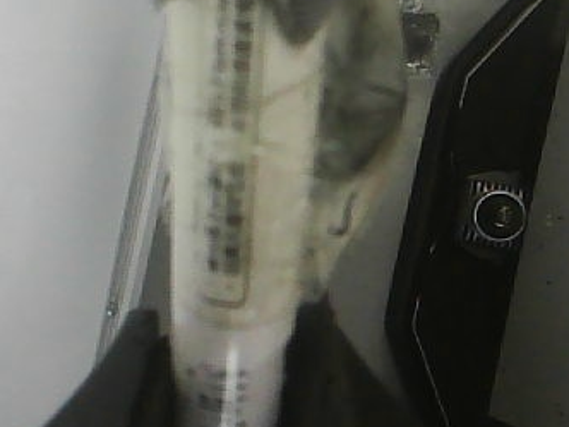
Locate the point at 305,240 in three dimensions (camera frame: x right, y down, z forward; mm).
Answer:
(2, 3, 97)

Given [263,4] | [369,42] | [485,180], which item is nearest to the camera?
[263,4]

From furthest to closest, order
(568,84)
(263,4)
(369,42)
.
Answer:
(568,84) > (369,42) > (263,4)

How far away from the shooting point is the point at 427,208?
94.8 cm

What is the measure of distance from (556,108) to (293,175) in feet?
2.539

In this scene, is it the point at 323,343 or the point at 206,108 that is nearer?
the point at 206,108

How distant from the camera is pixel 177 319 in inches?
4.04

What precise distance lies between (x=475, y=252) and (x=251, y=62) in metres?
0.817

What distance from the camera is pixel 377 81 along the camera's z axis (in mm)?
102

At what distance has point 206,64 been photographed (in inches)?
3.17

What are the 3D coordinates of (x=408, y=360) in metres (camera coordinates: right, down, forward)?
(0.139, 0.165, 0.965)

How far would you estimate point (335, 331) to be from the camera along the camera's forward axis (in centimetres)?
11.0

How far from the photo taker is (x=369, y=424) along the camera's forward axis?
91mm

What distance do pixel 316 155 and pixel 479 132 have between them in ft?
2.725

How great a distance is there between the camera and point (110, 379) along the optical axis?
3.96 inches

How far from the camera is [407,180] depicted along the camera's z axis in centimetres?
100.2

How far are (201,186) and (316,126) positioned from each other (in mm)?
14

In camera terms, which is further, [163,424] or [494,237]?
[494,237]

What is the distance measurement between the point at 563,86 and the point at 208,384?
30.33 inches

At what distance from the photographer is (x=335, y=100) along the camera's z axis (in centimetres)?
9.7

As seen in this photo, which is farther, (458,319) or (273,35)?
(458,319)

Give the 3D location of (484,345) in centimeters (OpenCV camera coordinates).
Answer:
(19.8, 13.1, 86.2)

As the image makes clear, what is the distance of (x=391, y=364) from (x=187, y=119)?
3.118 feet
